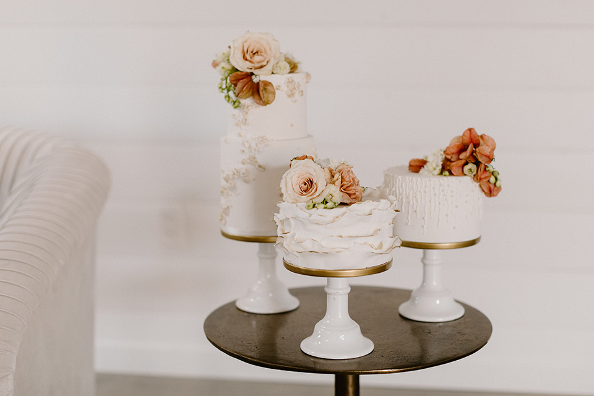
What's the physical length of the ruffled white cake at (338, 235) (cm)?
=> Looks like 16.8 cm.
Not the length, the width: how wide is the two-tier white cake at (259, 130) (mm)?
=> Around 140 mm across.
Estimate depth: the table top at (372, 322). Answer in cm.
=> The table top at (372, 322) sits about 164.2 cm away.
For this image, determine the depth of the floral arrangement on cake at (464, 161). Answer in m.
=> I'd say 1.591 m.
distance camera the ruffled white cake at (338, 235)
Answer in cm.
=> The ruffled white cake at (338, 235) sits about 145.5 cm away.
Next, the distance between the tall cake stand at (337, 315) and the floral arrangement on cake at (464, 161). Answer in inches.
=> Around 12.6 in, point to point.
